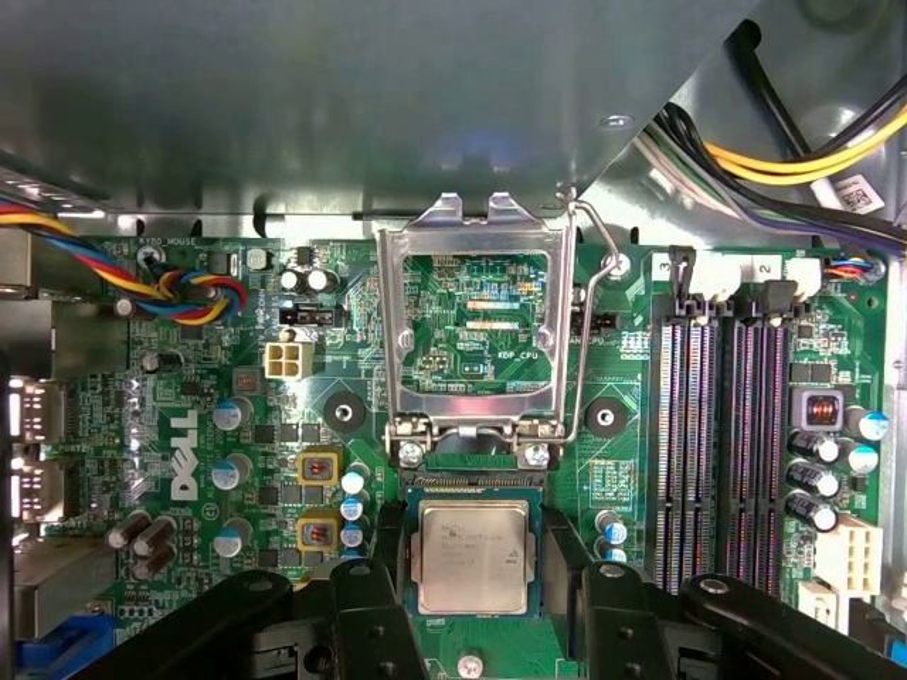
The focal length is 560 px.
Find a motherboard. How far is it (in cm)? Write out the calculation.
Pixel: (231, 454)
Opposite edges: (43, 453), (877, 468)
Apparent span = sqrt((877 - 43)^2 + (468 - 453)^2) = 834 px
Real span: about 23.9 cm
Depth = focal length * real span / apparent span = 560 * 23.9 / 834 = 16.0 cm
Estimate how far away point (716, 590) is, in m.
0.10
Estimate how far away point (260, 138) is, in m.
0.10
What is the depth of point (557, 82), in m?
0.08
